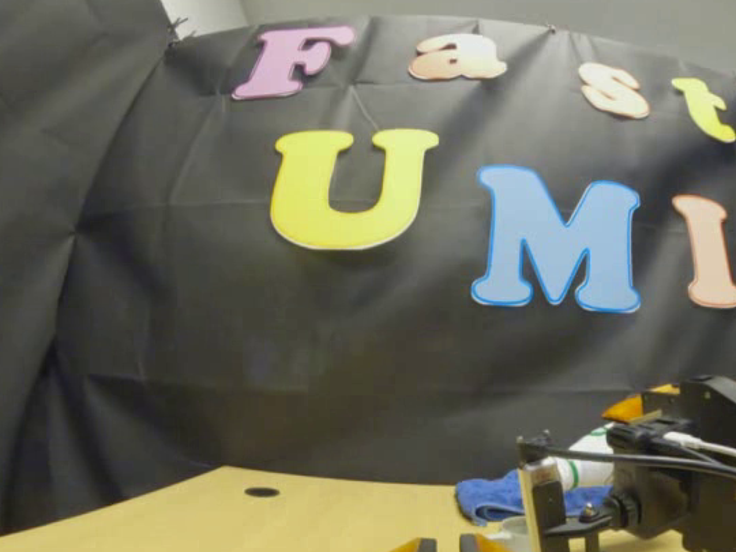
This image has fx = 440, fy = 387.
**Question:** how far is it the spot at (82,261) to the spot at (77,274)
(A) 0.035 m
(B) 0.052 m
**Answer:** (A) 0.035 m

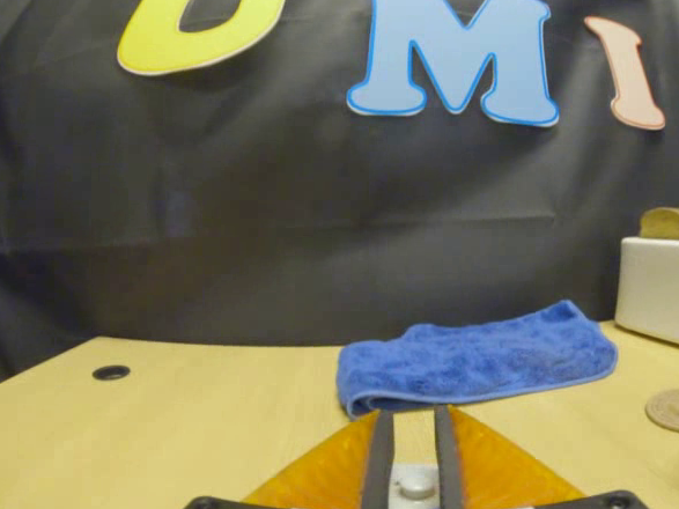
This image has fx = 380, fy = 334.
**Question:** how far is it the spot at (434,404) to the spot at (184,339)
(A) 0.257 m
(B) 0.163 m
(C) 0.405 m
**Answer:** (C) 0.405 m

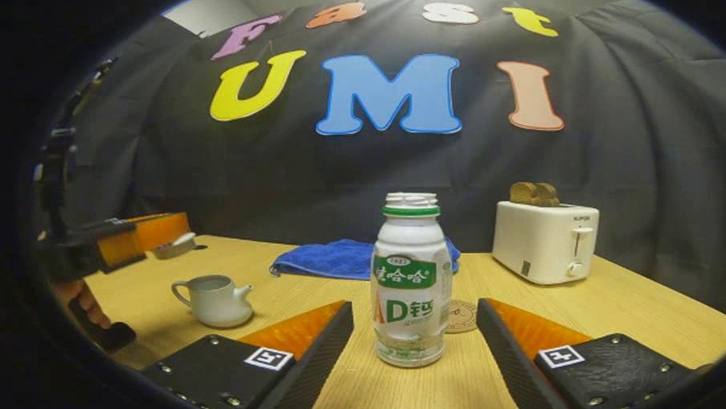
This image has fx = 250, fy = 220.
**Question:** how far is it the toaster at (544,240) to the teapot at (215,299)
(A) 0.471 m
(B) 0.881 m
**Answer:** (A) 0.471 m

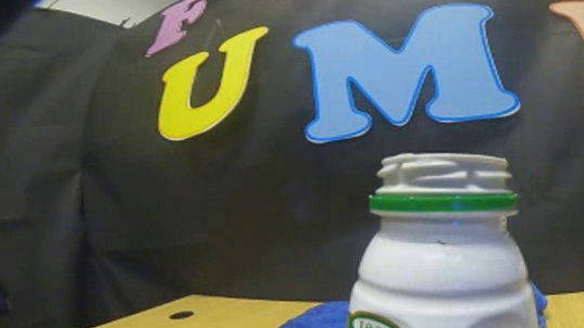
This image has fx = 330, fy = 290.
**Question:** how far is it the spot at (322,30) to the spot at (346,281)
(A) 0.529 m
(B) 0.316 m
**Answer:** (A) 0.529 m

